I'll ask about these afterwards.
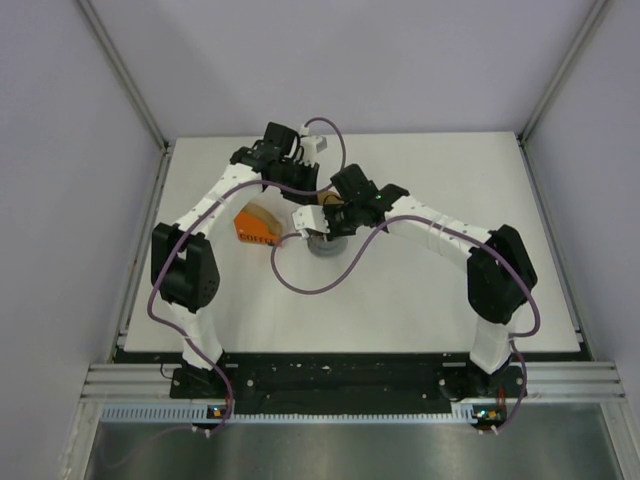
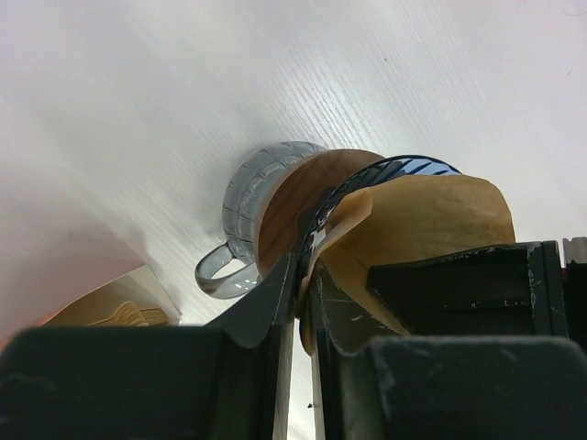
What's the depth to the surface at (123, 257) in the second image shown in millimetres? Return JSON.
{"value_mm": 262}
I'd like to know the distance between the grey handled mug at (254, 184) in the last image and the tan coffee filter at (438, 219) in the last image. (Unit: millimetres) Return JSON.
{"value_mm": 127}
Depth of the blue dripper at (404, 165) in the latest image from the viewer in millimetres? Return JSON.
{"value_mm": 149}
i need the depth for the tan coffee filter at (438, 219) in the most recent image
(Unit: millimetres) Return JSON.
{"value_mm": 157}
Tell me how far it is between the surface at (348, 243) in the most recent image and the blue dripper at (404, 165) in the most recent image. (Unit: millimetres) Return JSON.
{"value_mm": 54}
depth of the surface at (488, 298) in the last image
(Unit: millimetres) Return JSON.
{"value_mm": 145}
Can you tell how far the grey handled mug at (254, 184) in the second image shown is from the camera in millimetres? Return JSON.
{"value_mm": 242}
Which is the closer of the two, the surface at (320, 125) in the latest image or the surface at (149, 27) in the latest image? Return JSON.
{"value": "surface at (149, 27) in the latest image"}
